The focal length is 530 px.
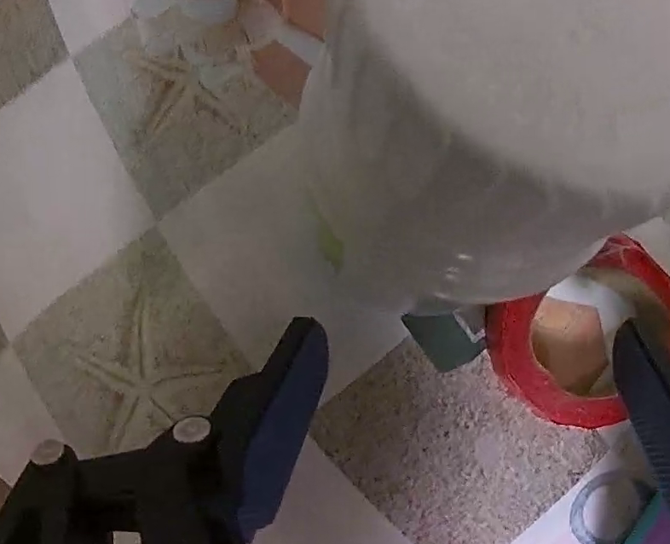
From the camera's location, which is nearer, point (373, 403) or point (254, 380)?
point (254, 380)

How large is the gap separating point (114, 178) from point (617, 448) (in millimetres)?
167

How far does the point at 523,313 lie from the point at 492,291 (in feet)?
0.171

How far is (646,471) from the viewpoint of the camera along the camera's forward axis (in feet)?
0.435

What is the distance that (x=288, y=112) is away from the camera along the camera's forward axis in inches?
5.70

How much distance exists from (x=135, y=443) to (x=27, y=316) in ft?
0.159

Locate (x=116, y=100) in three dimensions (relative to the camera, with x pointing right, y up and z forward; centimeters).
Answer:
(-7.0, 4.9, 14.5)

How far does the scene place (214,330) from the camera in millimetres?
138

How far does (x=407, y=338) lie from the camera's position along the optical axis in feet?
0.453

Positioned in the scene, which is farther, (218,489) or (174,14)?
(174,14)

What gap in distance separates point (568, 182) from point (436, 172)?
0.039ft

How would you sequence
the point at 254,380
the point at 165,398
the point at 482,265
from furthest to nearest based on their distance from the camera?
the point at 165,398 → the point at 254,380 → the point at 482,265

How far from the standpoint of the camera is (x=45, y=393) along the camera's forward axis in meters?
0.136

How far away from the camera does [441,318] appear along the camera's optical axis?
139 millimetres

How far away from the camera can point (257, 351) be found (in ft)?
0.451

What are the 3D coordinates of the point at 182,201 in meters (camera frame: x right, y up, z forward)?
(-0.043, 0.018, 0.142)

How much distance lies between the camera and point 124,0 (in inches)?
5.89

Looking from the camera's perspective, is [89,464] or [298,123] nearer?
[89,464]

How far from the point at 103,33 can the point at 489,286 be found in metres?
0.147

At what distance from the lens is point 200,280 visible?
139mm

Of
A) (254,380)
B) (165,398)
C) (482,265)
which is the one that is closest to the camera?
(482,265)

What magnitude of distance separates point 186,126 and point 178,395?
0.243 ft

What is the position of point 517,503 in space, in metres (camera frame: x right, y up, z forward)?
(0.047, -0.067, 0.132)
